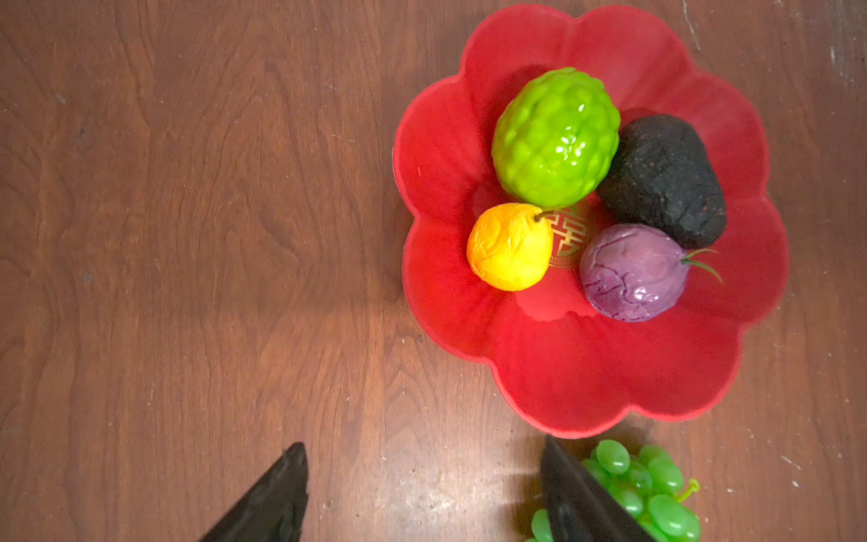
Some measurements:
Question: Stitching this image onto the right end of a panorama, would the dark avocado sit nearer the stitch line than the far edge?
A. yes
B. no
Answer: B. no

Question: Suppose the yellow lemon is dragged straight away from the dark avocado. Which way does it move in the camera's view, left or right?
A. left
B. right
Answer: A. left

